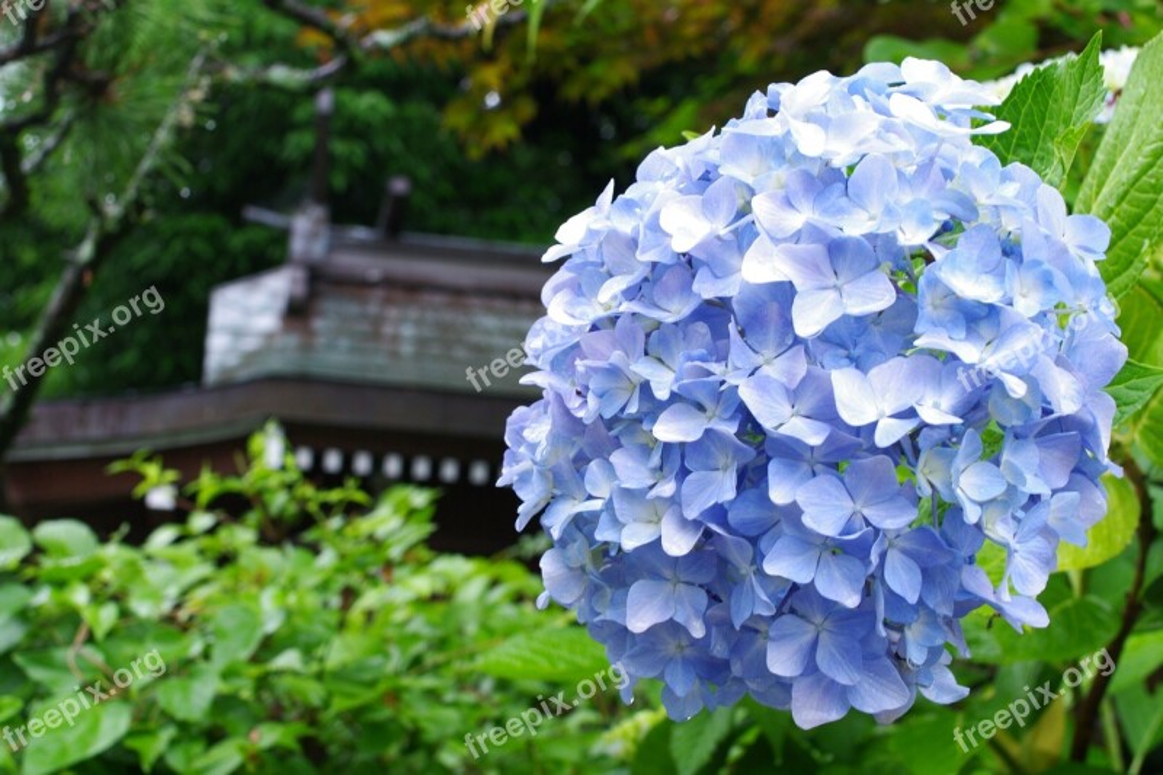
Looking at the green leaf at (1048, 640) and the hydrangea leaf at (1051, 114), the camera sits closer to the hydrangea leaf.
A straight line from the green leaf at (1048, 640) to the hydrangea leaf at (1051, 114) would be 18.1 cm long.
